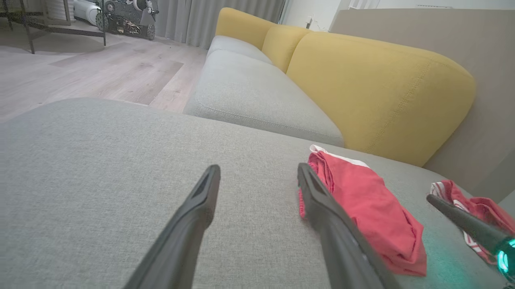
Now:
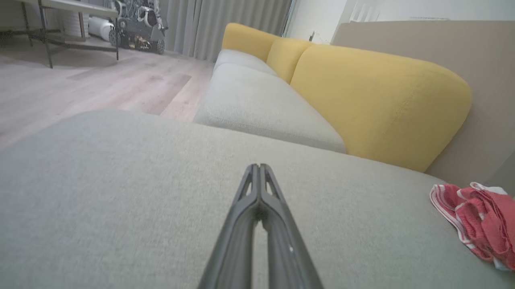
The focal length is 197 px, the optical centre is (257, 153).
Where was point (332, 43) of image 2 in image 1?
[330, 31]
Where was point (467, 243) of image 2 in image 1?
[474, 246]
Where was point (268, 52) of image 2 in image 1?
[263, 39]
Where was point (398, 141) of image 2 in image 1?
[398, 135]
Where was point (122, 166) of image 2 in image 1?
[94, 165]
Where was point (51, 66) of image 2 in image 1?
[33, 51]
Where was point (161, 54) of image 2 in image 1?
[151, 40]
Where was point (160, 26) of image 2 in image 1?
[150, 10]
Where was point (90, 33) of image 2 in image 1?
[75, 17]
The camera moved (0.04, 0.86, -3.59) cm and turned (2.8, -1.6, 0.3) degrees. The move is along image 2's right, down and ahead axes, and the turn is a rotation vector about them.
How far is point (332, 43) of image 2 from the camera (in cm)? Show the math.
Same point in image 1: (330, 31)
Lens distortion: small
Without the rotation = (330, 31) rotated by (-2.8, 1.6, -0.3) degrees = (334, 42)
Parallax in x = 334 − 332 = 2 px, too small to triangulate
Depth ≈ 171.8 cm
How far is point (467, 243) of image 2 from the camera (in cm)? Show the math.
Same point in image 1: (474, 246)
Lens distortion: too large to triangulate
Depth ≈ 31.9 cm
